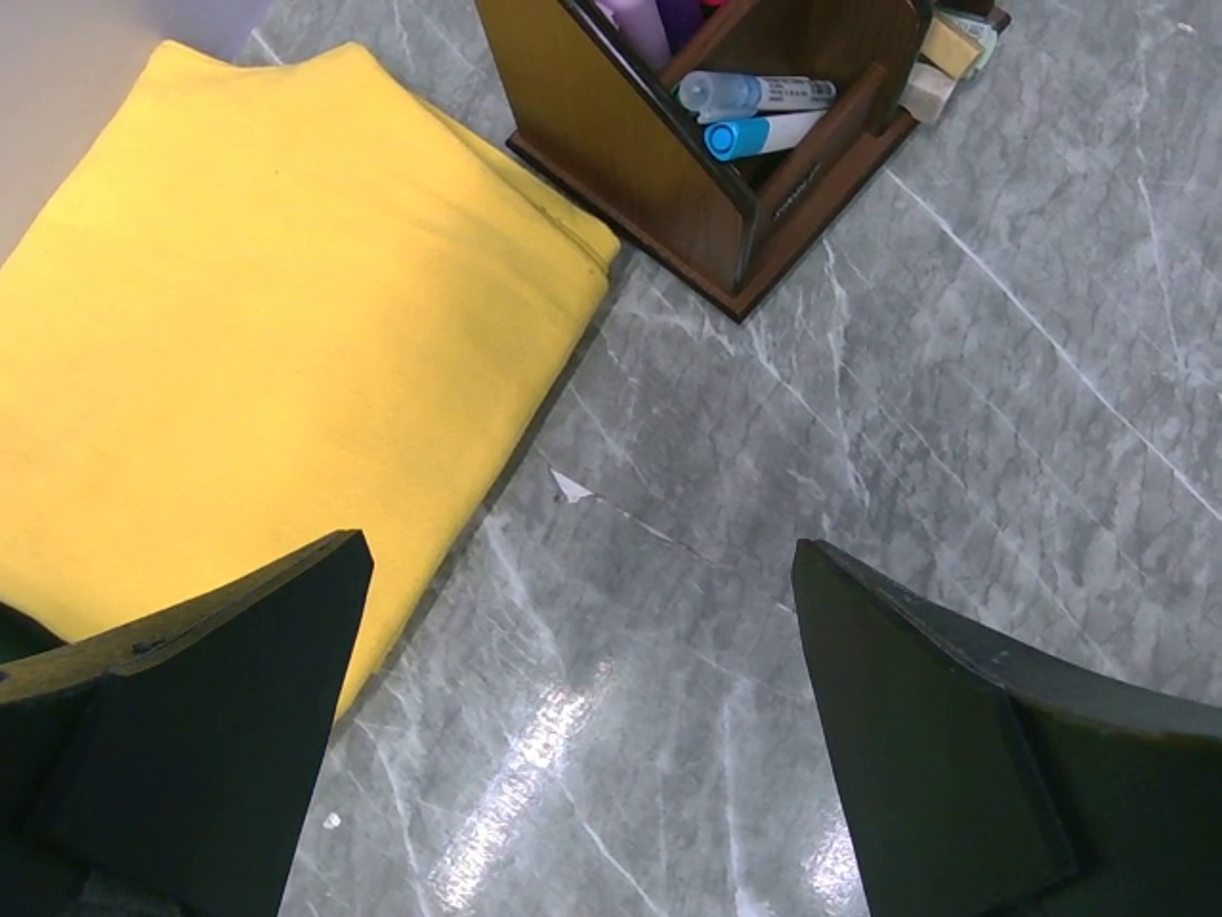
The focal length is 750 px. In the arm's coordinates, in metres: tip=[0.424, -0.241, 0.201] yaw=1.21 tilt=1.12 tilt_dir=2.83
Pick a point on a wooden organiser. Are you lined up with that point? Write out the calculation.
Wooden organiser: pixel (604, 128)
Where the gripper would land if lowered vertically: (640, 601)
Gap right in the picture ≈ -0.008 m
Gap up in the picture ≈ 0.172 m
Picture right, in the arm's axes = (cos(yaw), sin(yaw)) = (cos(1.21), sin(1.21)) = (0.353, 0.936)
Picture up, in the arm's axes = (-sin(yaw), cos(yaw)) = (-0.936, 0.353)
Move = gap right × picture right + gap up × picture up = -0.008 × (0.353, 0.936) + 0.172 × (-0.936, 0.353) = (-0.164, 0.053) m
New position = tip + move = (0.424, -0.241) + (-0.164, 0.053) = (0.260, -0.188) m
Distance to move = √((-0.164)² + 0.053²) = 0.172 m
Lined up (within 0.02 m)? 0.172 ≥ 0.02, so no
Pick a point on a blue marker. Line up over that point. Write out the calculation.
Blue marker: pixel (753, 134)
Where the gripper would land if lowered vertically: (640, 601)
Gap right in the picture ≈ 0.046 m
Gap up in the picture ≈ 0.154 m
Picture right, in the arm's axes = (cos(yaw), sin(yaw)) = (cos(1.21), sin(1.21)) = (0.353, 0.936)
Picture up, in the arm's axes = (-sin(yaw), cos(yaw)) = (-0.936, 0.353)
Move = gap right × picture right + gap up × picture up = 0.046 × (0.353, 0.936) + 0.154 × (-0.936, 0.353) = (-0.128, 0.097) m
New position = tip + move = (0.424, -0.241) + (-0.128, 0.097) = (0.296, -0.144) m
Distance to move = √((-0.128)² + 0.097²) = 0.161 m
Lined up already (within 0.02 m)? 0.161 ≥ 0.02, so no
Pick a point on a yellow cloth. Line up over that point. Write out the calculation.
Yellow cloth: pixel (294, 310)
Where the gripper would land if lowered vertically: (640, 601)
Gap right in the picture ≈ -0.153 m
Gap up in the picture ≈ 0.125 m
Picture right, in the arm's axes = (cos(yaw), sin(yaw)) = (cos(1.21), sin(1.21)) = (0.353, 0.936)
Picture up, in the arm's axes = (-sin(yaw), cos(yaw)) = (-0.936, 0.353)
Move = gap right × picture right + gap up × picture up = -0.153 × (0.353, 0.936) + 0.125 × (-0.936, 0.353) = (-0.171, -0.099) m
New position = tip + move = (0.424, -0.241) + (-0.171, -0.099) = (0.253, -0.340) m
Distance to move = √((-0.171)² + (-0.099)²) = 0.198 m
Lined up already (within 0.02 m)? 0.198 ≥ 0.02, so no
